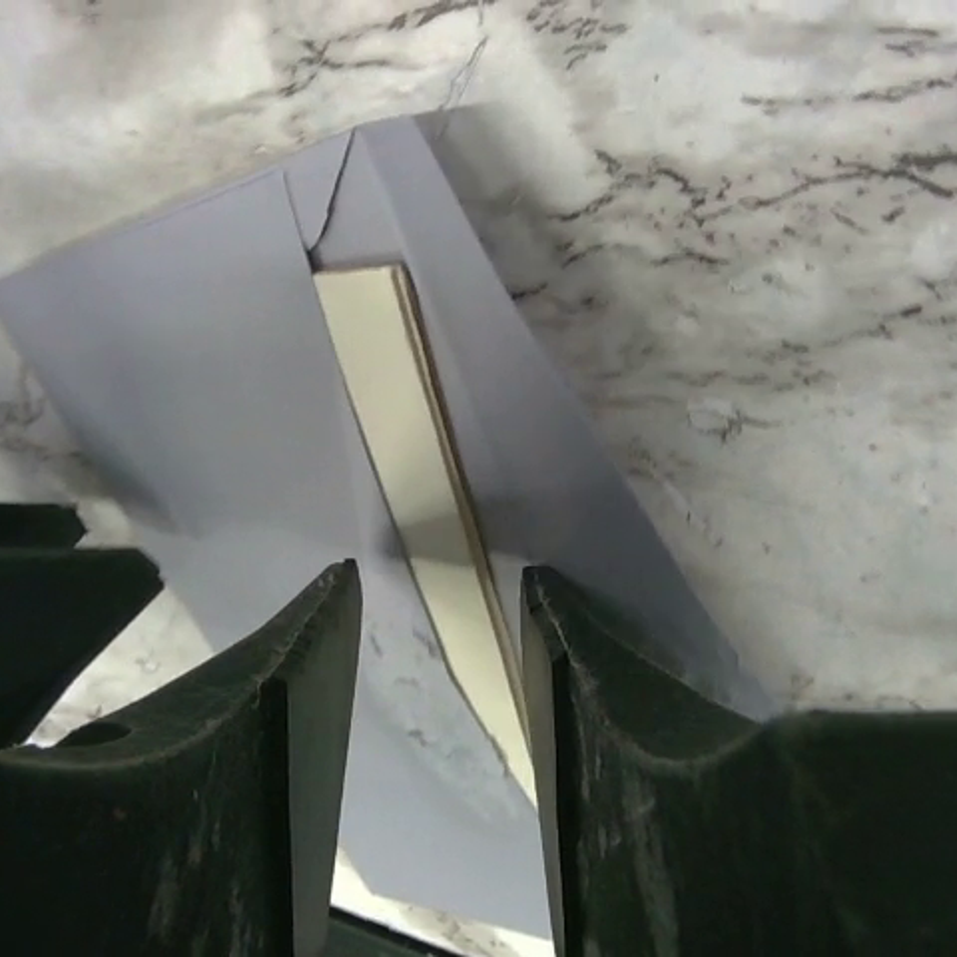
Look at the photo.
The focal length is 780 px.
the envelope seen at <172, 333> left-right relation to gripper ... left
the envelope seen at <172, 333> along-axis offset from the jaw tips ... 1.8 inches
